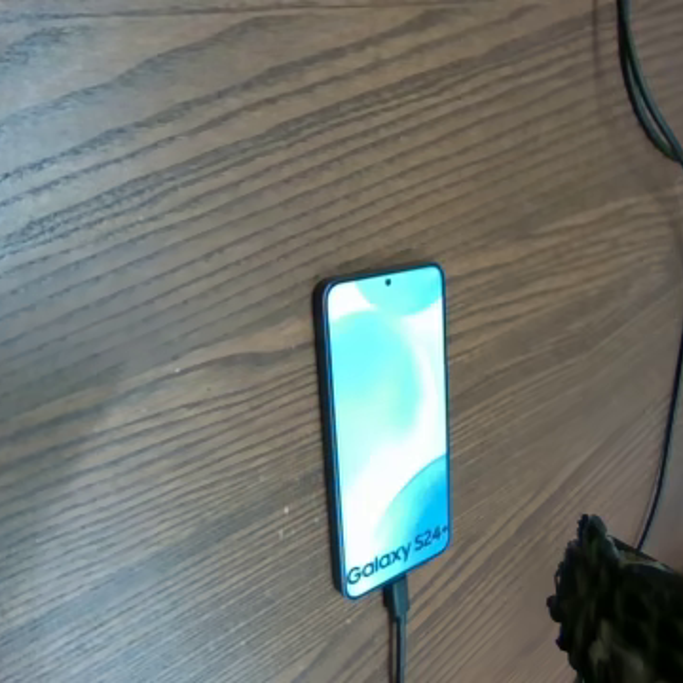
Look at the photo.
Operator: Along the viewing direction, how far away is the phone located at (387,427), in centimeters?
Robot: 29.6 cm, roughly.
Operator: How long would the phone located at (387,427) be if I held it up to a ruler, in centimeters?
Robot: I'd guess 15.6 cm.
